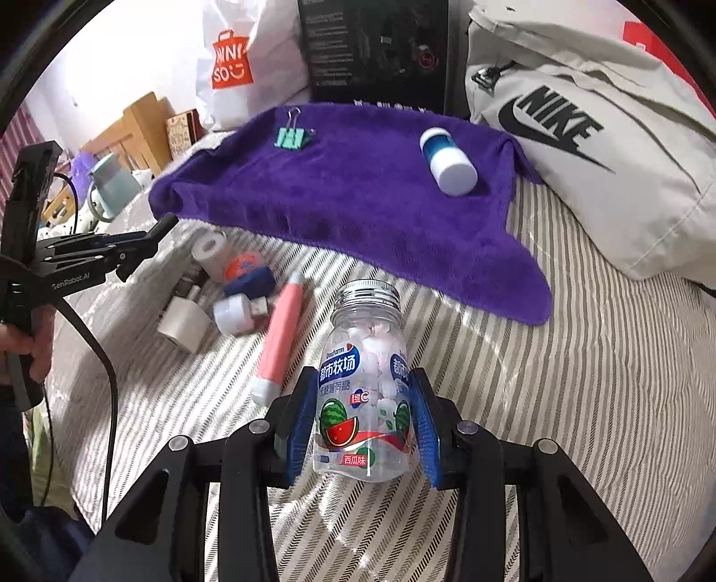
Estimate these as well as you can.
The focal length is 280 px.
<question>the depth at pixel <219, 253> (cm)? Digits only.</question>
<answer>17.5</answer>
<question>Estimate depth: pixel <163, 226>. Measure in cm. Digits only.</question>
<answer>19.0</answer>
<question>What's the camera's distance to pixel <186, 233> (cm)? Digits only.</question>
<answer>23.5</answer>
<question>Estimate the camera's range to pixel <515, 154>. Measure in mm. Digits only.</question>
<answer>222</answer>
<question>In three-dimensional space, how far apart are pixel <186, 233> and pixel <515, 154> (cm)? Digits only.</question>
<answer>35.0</answer>
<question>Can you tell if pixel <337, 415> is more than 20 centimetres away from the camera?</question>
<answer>No.</answer>
